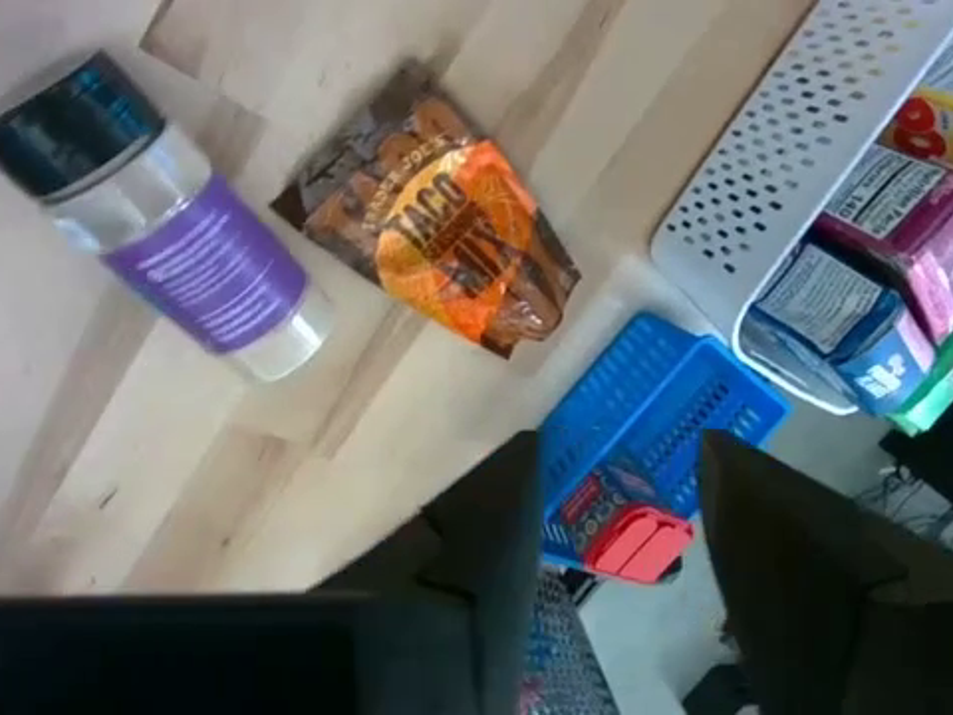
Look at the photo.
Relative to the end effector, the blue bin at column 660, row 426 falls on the right.
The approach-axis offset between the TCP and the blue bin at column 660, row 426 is 28.3 cm.
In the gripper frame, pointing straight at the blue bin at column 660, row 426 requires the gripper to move down.
